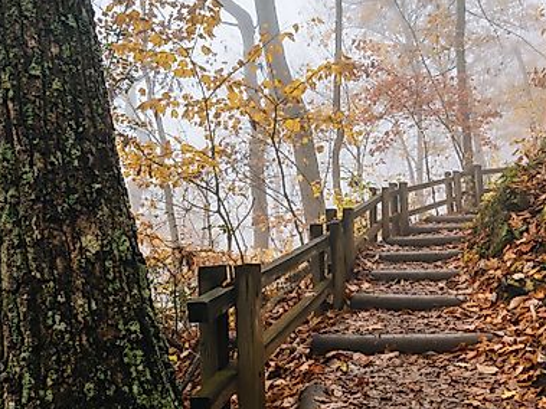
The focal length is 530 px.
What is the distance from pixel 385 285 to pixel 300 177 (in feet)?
18.5

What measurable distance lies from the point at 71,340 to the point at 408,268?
581 centimetres

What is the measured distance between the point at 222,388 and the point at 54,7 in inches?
89.5

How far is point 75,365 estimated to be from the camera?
261 cm

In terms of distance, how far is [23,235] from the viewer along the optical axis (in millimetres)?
2633

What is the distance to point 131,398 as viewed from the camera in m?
2.68

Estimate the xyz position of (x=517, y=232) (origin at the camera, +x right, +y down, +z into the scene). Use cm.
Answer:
(301, 34, 602)

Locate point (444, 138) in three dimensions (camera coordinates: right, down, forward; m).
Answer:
(10.44, -3.96, 30.68)

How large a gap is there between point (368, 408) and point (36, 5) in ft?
10.3

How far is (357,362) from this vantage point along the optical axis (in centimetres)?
467

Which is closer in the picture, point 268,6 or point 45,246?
point 45,246

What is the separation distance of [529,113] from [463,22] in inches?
392

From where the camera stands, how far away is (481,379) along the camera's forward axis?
4.00m

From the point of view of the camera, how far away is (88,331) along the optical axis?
8.66 feet

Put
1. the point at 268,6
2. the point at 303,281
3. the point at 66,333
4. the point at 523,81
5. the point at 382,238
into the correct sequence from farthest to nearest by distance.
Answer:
1. the point at 523,81
2. the point at 268,6
3. the point at 382,238
4. the point at 303,281
5. the point at 66,333

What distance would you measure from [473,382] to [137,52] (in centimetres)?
570

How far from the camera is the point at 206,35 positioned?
8053 mm

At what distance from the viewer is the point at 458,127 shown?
1628 centimetres

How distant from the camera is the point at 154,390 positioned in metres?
2.76

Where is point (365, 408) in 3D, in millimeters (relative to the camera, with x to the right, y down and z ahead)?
(692, 1493, 3785)

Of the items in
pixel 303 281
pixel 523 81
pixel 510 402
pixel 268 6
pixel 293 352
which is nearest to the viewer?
pixel 510 402

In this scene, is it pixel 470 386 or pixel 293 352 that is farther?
pixel 293 352

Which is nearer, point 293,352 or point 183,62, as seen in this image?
point 293,352
